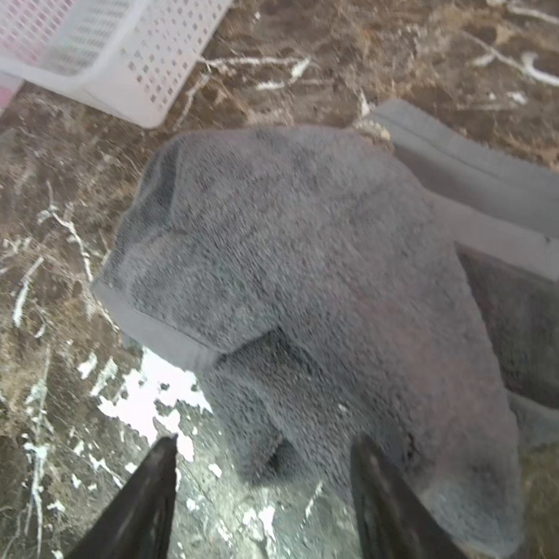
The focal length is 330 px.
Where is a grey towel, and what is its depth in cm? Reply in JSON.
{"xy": [282, 273], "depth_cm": 16.9}
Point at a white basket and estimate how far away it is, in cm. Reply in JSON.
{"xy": [123, 35], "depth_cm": 25.6}
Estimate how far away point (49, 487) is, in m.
0.293
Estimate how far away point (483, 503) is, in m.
0.133
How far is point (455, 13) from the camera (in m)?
0.277
